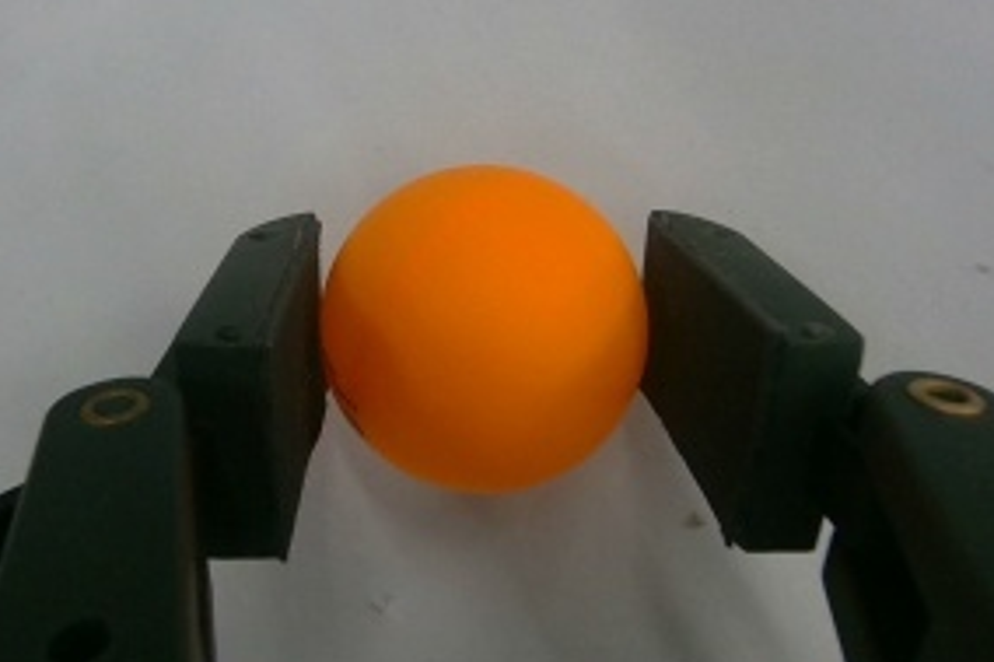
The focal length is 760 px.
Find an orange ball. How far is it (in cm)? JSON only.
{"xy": [484, 302], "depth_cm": 8.3}
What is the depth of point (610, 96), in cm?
12.4
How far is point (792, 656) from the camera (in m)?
0.11
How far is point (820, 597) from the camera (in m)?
0.11
